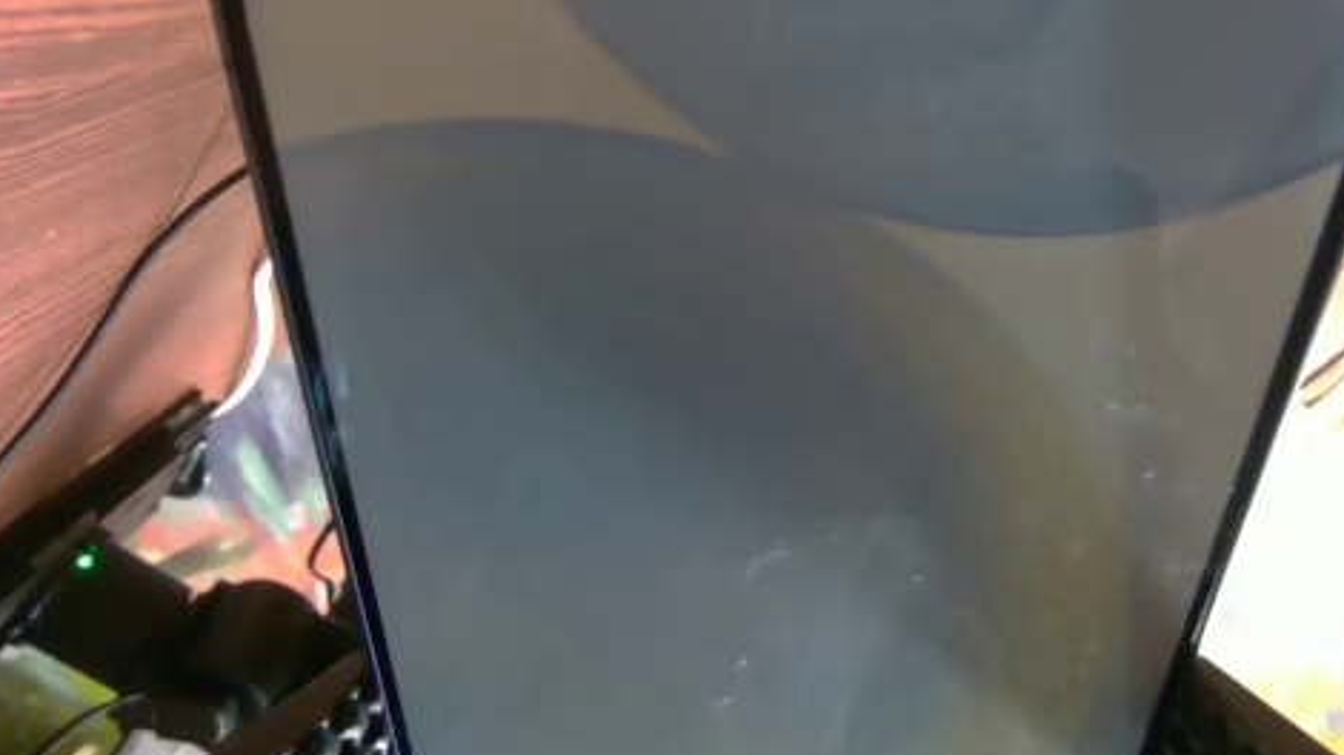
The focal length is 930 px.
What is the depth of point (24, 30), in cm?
24.9
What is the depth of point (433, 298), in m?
0.068
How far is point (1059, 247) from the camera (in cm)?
6.7
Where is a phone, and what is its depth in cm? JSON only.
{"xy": [813, 175], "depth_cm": 6.4}
